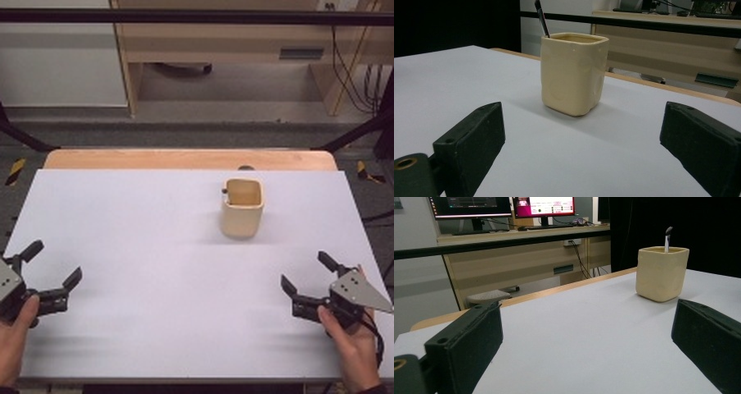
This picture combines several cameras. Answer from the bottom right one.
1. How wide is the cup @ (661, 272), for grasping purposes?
98 mm
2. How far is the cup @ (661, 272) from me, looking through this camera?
Roughly 362 mm.
